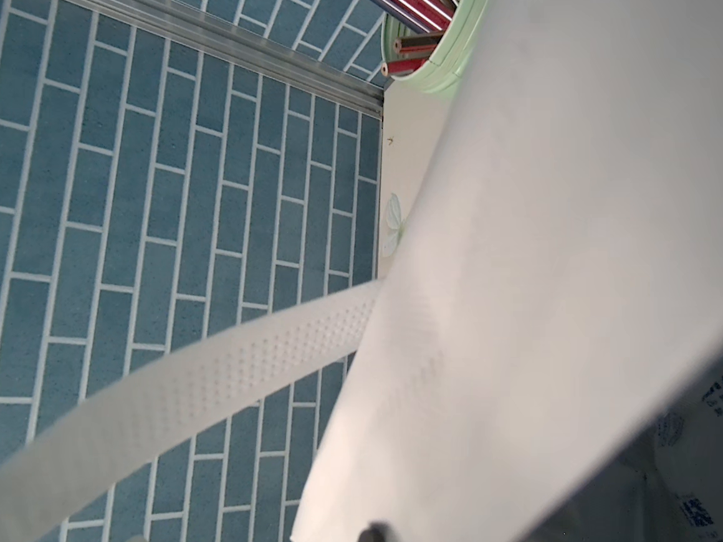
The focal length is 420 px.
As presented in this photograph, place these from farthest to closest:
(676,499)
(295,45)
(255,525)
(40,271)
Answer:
(295,45)
(255,525)
(40,271)
(676,499)

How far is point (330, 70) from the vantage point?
0.684 m

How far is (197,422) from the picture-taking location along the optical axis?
97 millimetres

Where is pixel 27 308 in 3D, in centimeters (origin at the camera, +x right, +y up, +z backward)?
(-36.7, -4.1, -47.3)

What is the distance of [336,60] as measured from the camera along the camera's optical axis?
667mm

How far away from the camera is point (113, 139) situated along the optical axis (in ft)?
1.788

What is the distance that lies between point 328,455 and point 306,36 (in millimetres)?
631

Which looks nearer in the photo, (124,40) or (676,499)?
(676,499)

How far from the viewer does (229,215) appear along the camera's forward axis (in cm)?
59.6

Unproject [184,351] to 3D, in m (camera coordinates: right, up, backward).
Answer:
(-0.040, -0.017, -0.095)

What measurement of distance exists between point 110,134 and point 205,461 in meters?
0.400

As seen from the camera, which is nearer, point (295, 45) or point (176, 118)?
point (176, 118)

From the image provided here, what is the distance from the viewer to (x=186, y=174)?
578 millimetres

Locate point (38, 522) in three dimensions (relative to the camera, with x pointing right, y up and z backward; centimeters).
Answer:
(-7.2, -5.2, -9.2)

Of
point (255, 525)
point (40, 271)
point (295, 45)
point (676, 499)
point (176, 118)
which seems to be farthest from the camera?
point (295, 45)

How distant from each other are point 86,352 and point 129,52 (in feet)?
1.174

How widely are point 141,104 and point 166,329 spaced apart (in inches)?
10.73

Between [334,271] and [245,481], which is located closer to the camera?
[245,481]

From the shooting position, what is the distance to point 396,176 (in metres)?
0.590

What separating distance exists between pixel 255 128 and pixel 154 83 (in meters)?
0.135

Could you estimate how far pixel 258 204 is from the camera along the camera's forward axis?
2.032 feet

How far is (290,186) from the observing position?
0.647m

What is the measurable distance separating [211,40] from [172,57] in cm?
5.6
